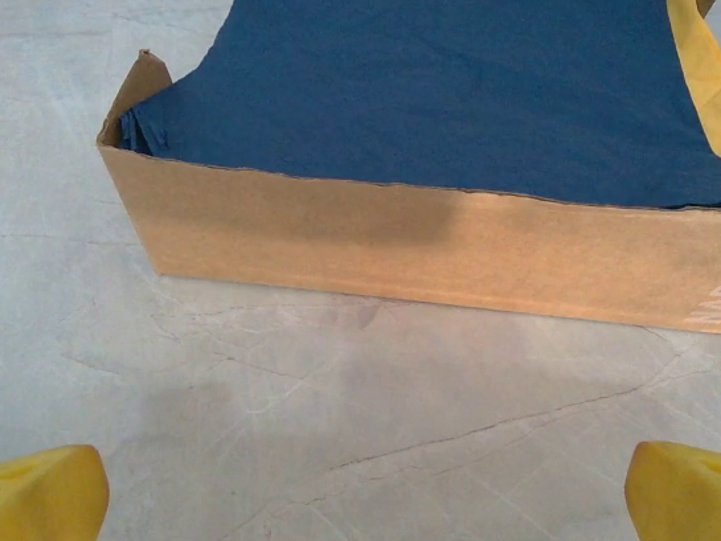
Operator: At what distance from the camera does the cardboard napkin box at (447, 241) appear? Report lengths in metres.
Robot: I'd say 0.15 metres.
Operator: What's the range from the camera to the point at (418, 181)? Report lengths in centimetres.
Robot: Roughly 15 centimetres from the viewpoint.
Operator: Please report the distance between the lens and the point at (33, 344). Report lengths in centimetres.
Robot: I'd say 17 centimetres.
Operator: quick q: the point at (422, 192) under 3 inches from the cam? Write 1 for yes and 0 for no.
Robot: 0
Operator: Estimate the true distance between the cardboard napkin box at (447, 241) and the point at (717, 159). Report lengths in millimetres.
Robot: They're about 103 millimetres apart.
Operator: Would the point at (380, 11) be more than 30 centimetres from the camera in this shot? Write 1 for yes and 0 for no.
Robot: 0
